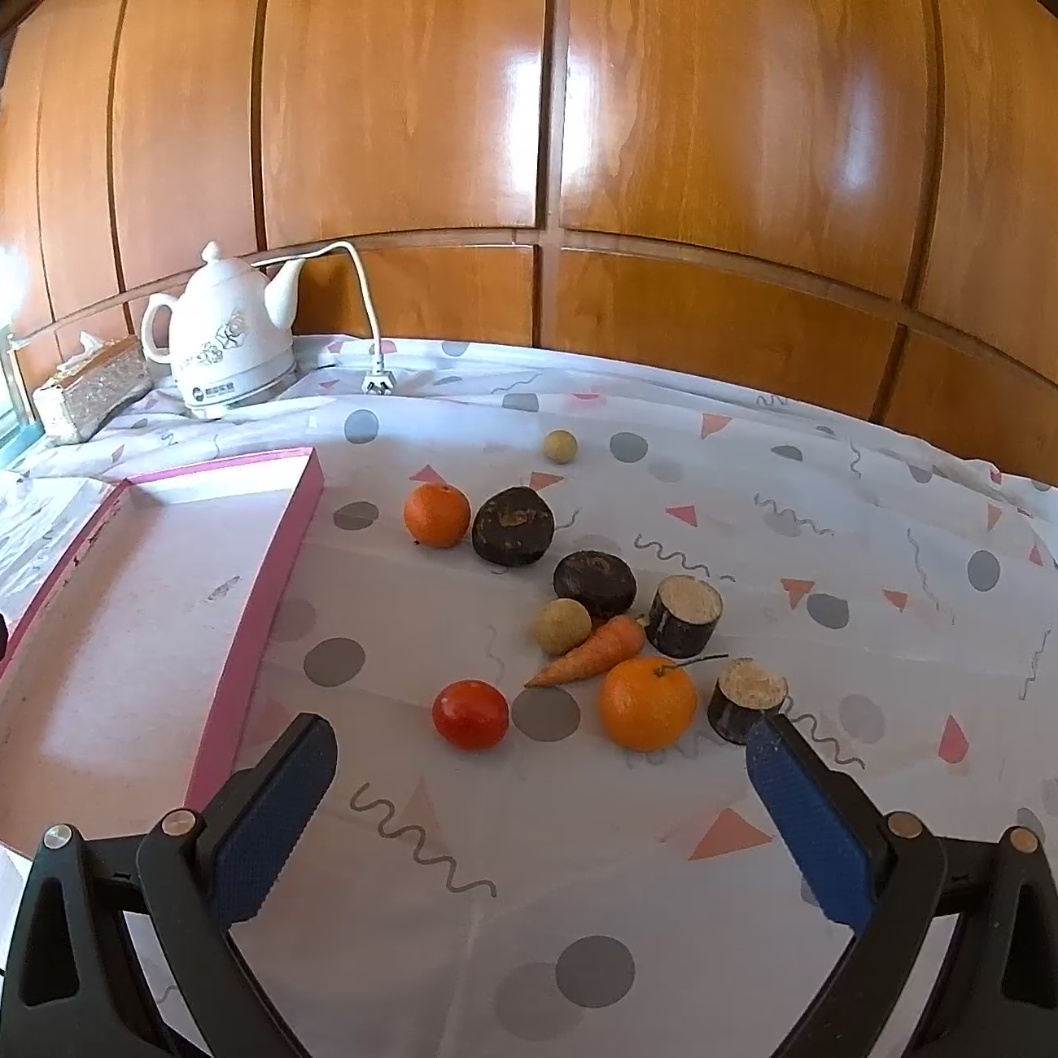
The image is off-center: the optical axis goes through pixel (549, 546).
Prompt: where is the carrot relative to the camera? answer as x, y, z in cm, using x right, y down, z forward.
Response: (2.3, 3.7, 23.0)

